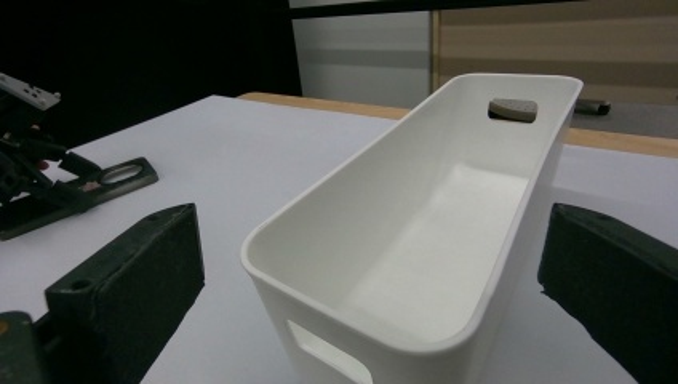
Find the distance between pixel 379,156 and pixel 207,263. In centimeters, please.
16.8 cm
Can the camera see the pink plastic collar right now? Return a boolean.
False
